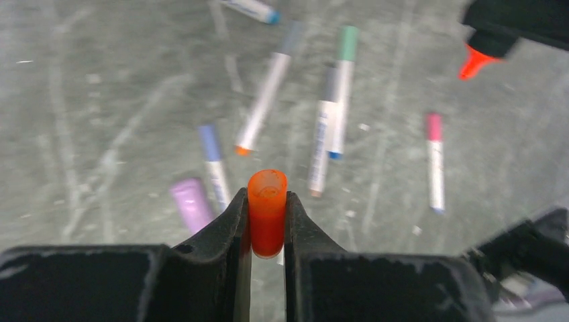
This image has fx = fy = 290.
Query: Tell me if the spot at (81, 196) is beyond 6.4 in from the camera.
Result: yes
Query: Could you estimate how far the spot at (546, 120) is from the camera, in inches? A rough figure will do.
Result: 16
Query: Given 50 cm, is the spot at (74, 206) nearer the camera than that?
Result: yes
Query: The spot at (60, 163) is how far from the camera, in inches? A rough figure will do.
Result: 8
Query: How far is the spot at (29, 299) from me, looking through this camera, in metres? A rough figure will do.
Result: 0.03
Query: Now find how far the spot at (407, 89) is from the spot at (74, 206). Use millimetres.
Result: 326
